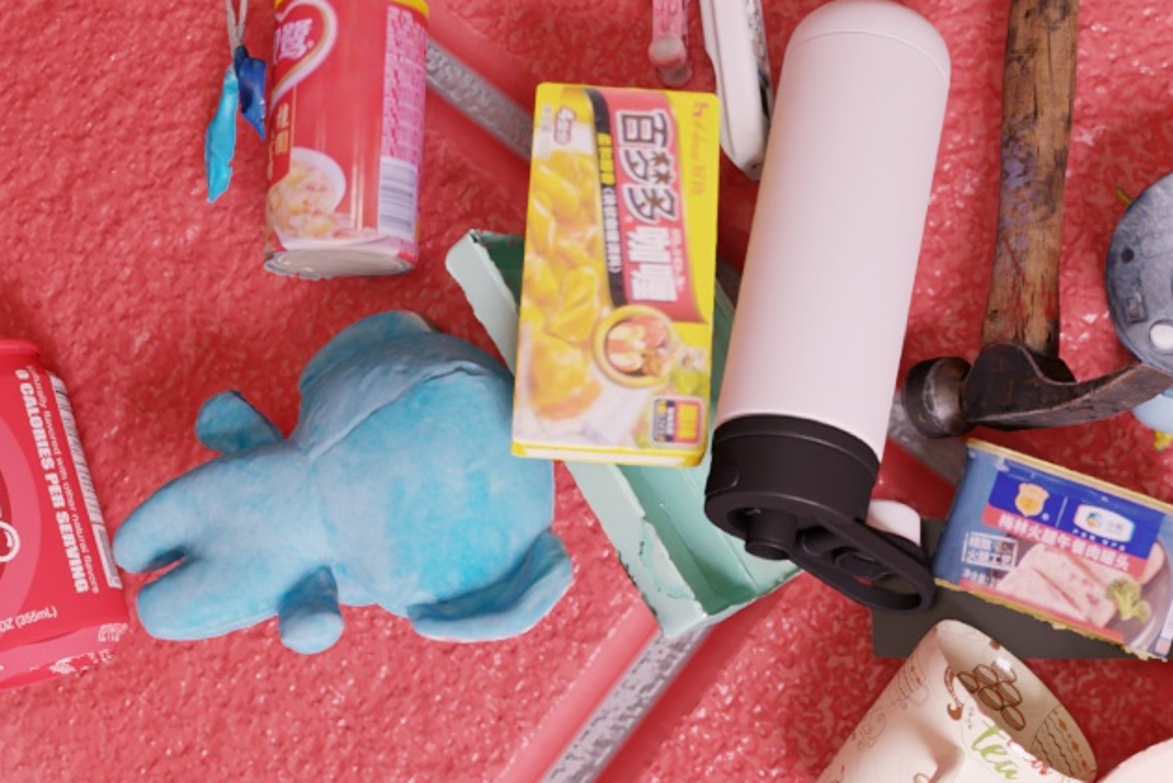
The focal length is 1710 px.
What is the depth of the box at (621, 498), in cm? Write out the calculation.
Edge pixels: (472, 228), (709, 624)
Real size ≈ 18.9 cm
Size in pixels = √((709 - 472)² + (624 - 228)²) = 462 px
Depth = focal length × real size / size in pixels = 1710 × 18.9 / 462 = 70.0 cm
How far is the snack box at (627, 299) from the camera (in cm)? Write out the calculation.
Edge pixels: (632, 88), (608, 463)
Real size ≈ 14.8 cm
Size in pixels = √((632 - 608)² + (463 - 88)²) = 376 px
Depth = focal length × real size / size in pixels = 1710 × 14.8 / 376 = 67.3 cm
